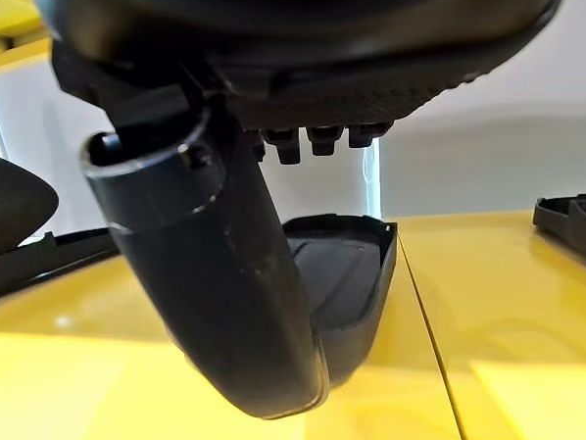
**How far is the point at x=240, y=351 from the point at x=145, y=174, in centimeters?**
approx. 5 centimeters

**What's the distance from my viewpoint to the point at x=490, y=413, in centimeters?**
approx. 12 centimeters

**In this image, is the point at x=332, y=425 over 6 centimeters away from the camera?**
yes

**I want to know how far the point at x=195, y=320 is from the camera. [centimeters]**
approx. 7 centimeters

